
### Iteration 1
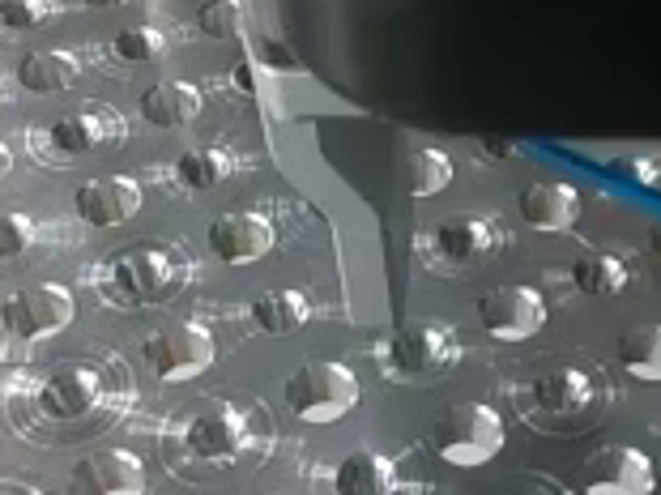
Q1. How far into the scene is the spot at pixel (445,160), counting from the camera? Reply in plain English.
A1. The spot at pixel (445,160) appears at a camera distance of 194 millimetres.

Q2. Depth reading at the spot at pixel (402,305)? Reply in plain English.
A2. The distance between the camera and the spot at pixel (402,305) comes out to 175 millimetres.

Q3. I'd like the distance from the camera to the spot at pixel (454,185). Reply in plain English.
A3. Looking through the camera, the spot at pixel (454,185) is about 192 millimetres away.

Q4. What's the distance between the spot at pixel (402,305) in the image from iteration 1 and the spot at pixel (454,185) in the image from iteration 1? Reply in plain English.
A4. The 3D distance between the spot at pixel (402,305) in the image from iteration 1 and the spot at pixel (454,185) in the image from iteration 1 comes to 25 millimetres.


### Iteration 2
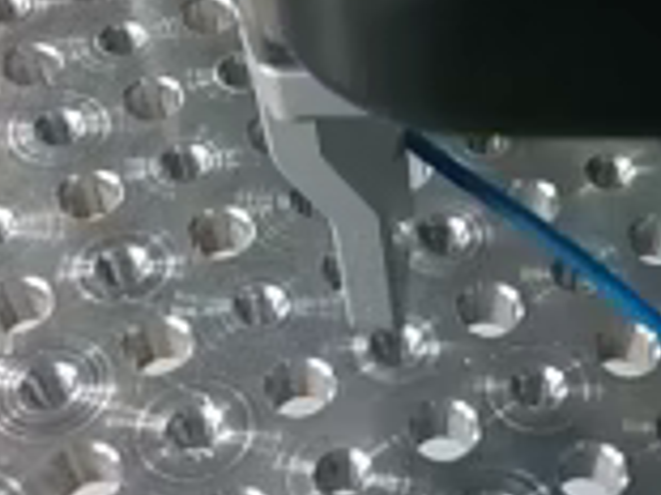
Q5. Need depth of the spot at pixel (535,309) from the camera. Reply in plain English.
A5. Seen from the camera, the spot at pixel (535,309) lies at a depth of 180 millimetres.

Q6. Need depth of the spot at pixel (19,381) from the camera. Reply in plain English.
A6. The depth of the spot at pixel (19,381) is 178 millimetres.

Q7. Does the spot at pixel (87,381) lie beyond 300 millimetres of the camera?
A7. No

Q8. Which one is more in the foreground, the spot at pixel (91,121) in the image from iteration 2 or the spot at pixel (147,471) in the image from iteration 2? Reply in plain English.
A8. Weighing the spot at pixel (91,121) in the image from iteration 2 against the spot at pixel (147,471) in the image from iteration 2 for camera distance, the nearer is the spot at pixel (147,471) in the image from iteration 2.

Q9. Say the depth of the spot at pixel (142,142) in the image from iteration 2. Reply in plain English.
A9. The z-distance from the camera to the spot at pixel (142,142) in the image from iteration 2 is 201 millimetres.

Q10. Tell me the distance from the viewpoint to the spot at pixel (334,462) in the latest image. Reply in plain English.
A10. The depth of the spot at pixel (334,462) in the latest image is 168 millimetres.

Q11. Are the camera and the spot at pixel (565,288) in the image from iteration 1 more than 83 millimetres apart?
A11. Yes

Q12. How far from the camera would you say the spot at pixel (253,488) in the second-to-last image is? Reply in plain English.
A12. The distance between the lens and the spot at pixel (253,488) in the second-to-last image is 166 millimetres.

